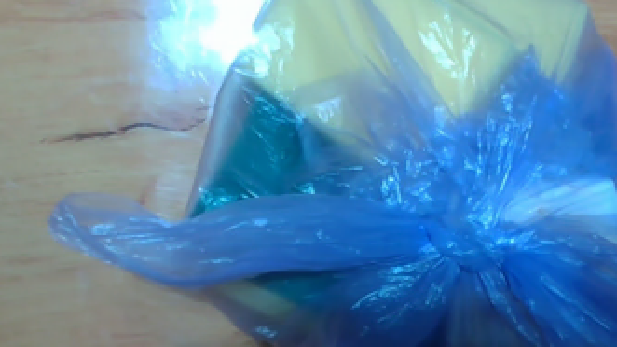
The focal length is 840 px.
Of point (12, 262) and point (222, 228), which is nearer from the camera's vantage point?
point (222, 228)

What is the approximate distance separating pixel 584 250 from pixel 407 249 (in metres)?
0.068

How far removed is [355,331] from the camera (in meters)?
0.324

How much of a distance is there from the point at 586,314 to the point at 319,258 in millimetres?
99

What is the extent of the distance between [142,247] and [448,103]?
0.137 m

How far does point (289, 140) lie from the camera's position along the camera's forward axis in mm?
351

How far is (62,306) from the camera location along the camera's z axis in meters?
0.423

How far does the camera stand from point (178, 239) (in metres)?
0.261

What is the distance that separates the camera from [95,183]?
0.423 metres

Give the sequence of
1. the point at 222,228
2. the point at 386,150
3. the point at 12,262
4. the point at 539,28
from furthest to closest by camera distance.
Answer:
the point at 12,262, the point at 539,28, the point at 386,150, the point at 222,228

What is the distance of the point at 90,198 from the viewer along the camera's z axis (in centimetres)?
42.3

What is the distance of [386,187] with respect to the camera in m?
0.324

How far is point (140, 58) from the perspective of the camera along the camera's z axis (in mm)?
423

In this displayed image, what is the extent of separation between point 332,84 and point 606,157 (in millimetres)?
113

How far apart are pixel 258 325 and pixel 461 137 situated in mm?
113

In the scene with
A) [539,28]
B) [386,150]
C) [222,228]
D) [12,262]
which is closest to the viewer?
[222,228]

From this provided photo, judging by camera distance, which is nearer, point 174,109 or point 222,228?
point 222,228

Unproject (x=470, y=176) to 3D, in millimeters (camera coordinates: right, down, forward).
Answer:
(60, 1, 320)

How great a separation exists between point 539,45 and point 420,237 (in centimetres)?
9.5

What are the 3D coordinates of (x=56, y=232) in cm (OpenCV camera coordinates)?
(-7.6, 1.8, 25.0)

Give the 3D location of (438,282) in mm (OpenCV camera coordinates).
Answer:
(49, 41, 319)

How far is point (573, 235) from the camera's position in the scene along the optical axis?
32.7 cm

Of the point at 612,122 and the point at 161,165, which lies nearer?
the point at 612,122
